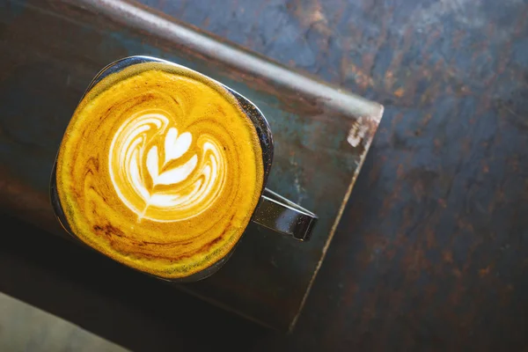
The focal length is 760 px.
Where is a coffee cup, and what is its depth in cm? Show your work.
Pixel: (166, 170)
Endpoints: (69, 128), (309, 233)
Size in the image = sqrt((309 - 69)**2 + (233 - 128)**2) = 262 px
Actual size ~ 11.4 cm
Distance = focal length * actual size / size in the image = 760 * 11.4 / 262 = 33.1 cm
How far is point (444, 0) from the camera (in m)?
0.441
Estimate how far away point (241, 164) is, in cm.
32.7
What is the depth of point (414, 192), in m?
0.442
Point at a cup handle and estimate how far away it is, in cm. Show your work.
Pixel: (283, 216)
Endpoints: (259, 204), (311, 229)
Size in the image = sqrt((311 - 259)**2 + (229 - 204)**2) = 58 px
Actual size ~ 2.6 cm
Distance = focal length * actual size / size in the image = 760 * 2.6 / 58 = 34.1 cm
